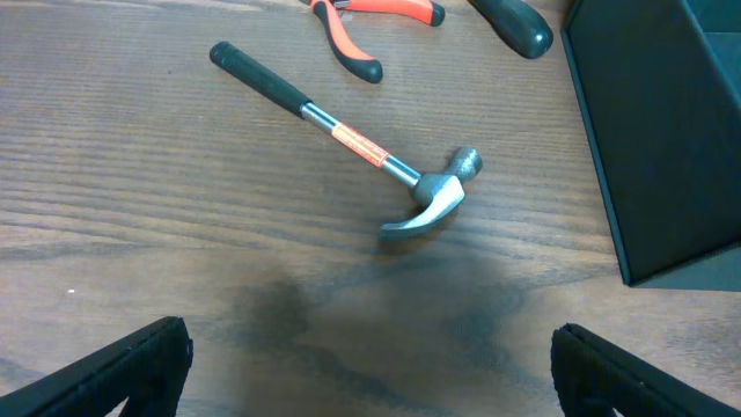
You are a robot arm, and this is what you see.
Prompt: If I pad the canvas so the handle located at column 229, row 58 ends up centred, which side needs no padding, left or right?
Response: right

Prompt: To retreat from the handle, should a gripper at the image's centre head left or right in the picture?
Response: right

